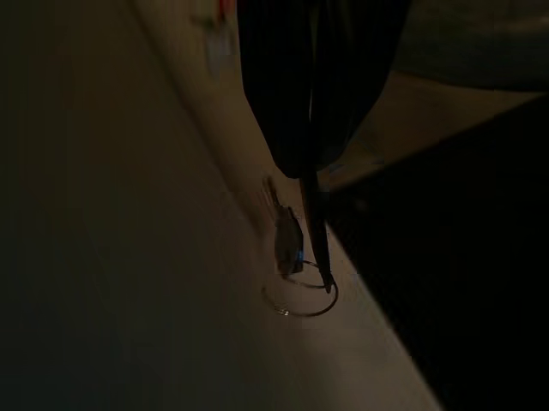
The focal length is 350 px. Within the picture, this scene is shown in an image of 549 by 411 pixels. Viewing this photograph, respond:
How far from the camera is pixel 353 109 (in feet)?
0.24

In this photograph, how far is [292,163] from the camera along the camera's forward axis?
0.289 feet

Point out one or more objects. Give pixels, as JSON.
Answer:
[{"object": "keys", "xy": [295, 258]}]

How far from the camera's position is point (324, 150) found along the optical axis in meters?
0.08
